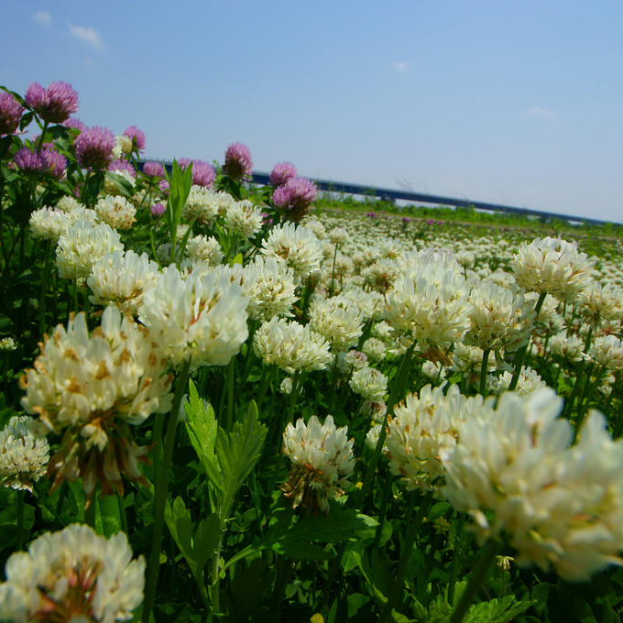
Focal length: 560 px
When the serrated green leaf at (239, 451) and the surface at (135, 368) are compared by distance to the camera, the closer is the surface at (135, 368).
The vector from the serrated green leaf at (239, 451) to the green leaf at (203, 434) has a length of 1 centimeter.
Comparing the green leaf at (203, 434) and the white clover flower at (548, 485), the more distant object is the green leaf.
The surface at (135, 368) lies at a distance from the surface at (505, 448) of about 5 centimeters.
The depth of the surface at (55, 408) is 9 centimeters.
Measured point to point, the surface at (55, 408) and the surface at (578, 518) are 7 centimeters apart.
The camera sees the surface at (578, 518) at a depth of 7 centimeters.
